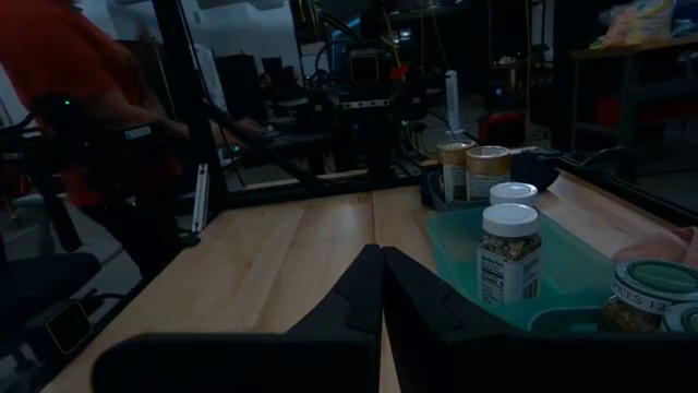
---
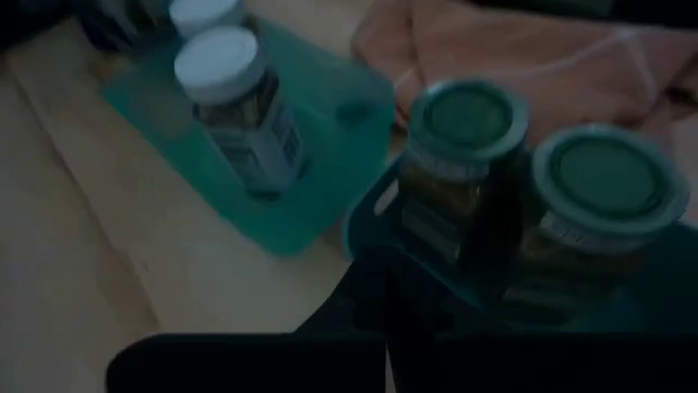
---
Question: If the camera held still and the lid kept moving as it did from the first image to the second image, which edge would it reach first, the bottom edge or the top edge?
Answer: The top edge

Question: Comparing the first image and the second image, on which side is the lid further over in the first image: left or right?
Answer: Right

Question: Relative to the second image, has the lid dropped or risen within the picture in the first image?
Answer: Dropped

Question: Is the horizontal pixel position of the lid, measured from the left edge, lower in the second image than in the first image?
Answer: Yes

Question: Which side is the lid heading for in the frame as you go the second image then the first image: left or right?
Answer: Right

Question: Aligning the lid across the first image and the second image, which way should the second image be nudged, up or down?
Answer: Down

